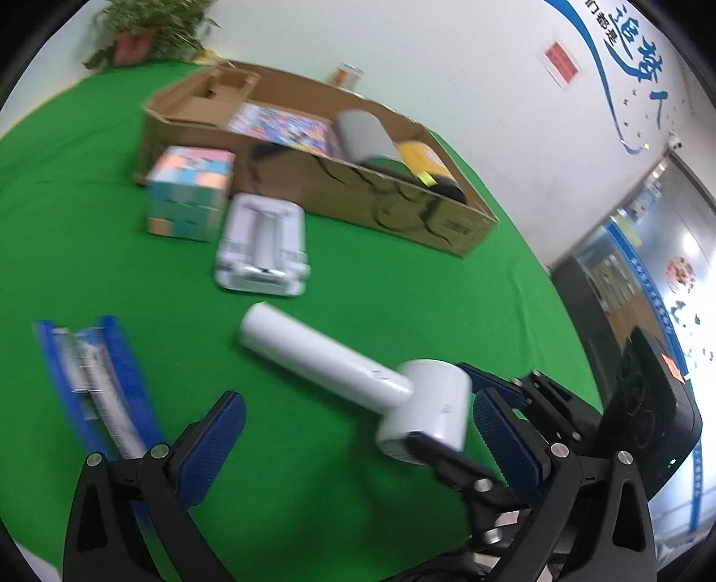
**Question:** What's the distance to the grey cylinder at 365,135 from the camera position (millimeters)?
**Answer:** Approximately 279mm.

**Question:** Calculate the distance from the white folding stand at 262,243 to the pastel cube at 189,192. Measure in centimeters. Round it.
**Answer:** Approximately 8cm.

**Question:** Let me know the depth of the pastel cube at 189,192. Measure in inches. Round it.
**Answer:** Approximately 7in.

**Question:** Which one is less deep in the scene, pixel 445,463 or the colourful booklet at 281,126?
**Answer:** Pixel 445,463.

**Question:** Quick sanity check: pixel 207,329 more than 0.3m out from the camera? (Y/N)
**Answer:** N.

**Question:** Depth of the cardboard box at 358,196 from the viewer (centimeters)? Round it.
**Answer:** Approximately 29cm.

